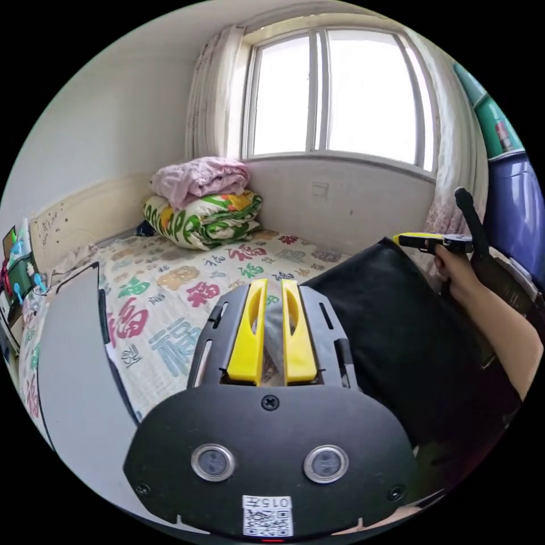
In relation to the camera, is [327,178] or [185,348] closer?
[185,348]

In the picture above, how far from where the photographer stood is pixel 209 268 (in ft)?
2.28

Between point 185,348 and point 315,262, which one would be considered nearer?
point 185,348

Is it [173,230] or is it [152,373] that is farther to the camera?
[173,230]

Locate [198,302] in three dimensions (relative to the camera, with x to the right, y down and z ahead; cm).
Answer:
(-25.8, 8.4, 50.9)

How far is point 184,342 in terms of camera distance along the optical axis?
0.37m

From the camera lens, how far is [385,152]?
0.68m

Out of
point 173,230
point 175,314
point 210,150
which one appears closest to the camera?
point 175,314

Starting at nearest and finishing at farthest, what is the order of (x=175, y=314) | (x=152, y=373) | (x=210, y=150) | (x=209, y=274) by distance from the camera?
(x=152, y=373) → (x=175, y=314) → (x=209, y=274) → (x=210, y=150)

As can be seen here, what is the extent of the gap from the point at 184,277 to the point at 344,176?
997mm

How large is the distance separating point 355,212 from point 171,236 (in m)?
1.12

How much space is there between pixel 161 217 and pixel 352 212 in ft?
3.99

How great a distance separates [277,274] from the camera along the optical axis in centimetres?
69.8

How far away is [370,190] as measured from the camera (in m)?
0.72

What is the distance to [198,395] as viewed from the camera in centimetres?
4.6

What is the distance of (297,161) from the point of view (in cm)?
85.7

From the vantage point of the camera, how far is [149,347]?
0.33 m

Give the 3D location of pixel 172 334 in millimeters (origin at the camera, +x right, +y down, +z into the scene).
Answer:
(-291, 161, 388)

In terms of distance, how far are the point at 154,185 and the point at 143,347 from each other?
1148mm

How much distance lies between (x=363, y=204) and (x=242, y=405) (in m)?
1.02

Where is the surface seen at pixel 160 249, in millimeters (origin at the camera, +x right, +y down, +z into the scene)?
(-696, -175, 834)

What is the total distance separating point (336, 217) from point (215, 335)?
3.352 feet

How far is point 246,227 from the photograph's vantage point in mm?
1048
